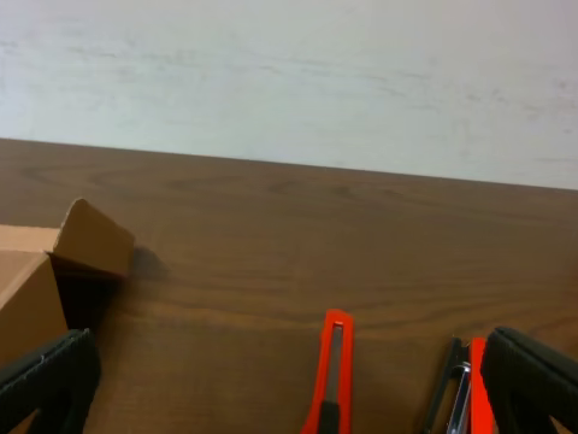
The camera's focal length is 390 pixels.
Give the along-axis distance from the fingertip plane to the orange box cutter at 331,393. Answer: 12.6cm
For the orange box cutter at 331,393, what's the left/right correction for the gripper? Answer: Right: 3.3cm
